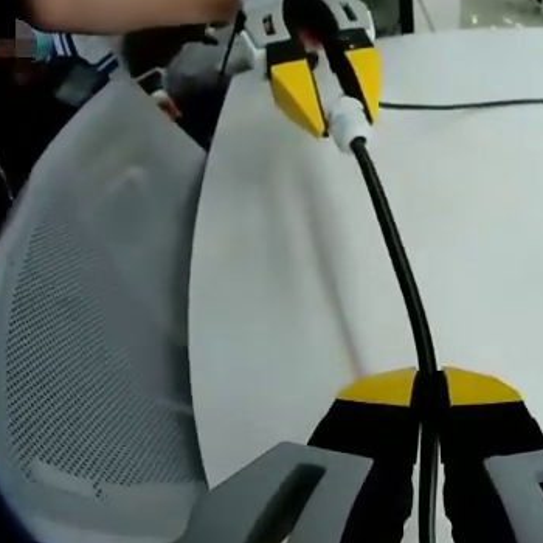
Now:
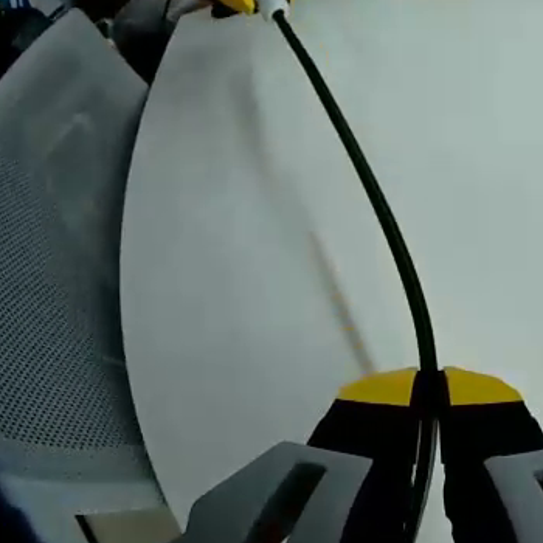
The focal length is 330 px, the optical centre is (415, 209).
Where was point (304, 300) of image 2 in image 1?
hidden
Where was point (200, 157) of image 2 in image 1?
[268, 231]
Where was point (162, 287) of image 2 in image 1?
[235, 360]
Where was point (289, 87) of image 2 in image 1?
[353, 158]
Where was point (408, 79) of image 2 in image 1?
[470, 146]
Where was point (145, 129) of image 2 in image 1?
[208, 197]
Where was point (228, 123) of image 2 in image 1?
[294, 196]
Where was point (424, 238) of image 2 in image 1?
[494, 316]
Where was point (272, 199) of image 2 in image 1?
[344, 278]
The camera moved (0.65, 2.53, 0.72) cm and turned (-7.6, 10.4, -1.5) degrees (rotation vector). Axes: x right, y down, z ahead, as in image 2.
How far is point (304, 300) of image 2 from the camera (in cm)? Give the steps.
Match in image 1: hidden, so can't triangulate
Depth by eye ≈ 18.0 cm
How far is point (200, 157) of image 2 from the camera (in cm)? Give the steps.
Match in image 1: (268, 231)
Lens distortion: too large to triangulate
Depth by eye ≈ 23.3 cm
